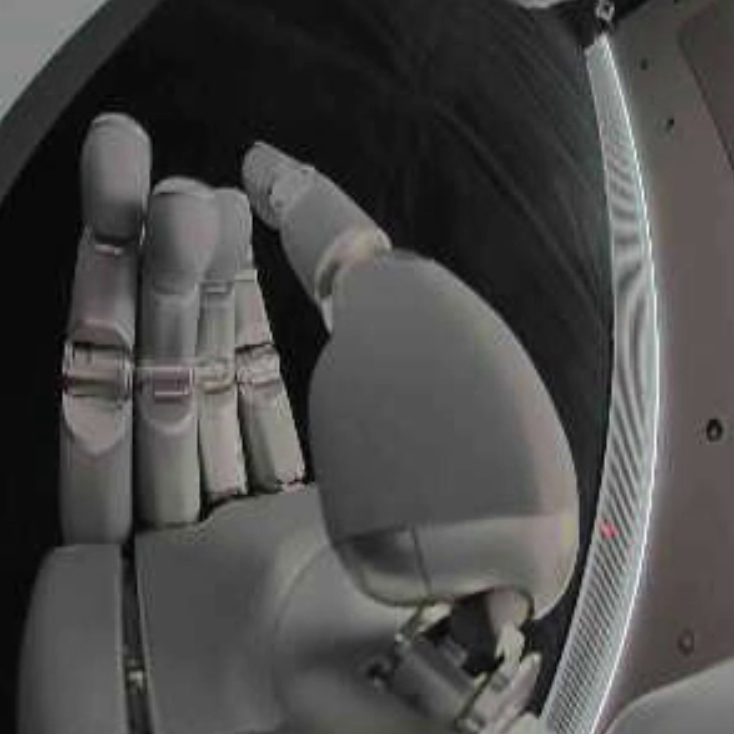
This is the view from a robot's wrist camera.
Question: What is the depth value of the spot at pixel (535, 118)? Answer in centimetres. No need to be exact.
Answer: 127 centimeters.

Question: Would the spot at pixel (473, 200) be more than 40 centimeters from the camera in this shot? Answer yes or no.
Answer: Yes.

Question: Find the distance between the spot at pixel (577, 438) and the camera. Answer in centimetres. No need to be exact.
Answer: 121 centimeters.

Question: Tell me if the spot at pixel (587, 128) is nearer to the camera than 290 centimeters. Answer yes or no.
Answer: Yes.

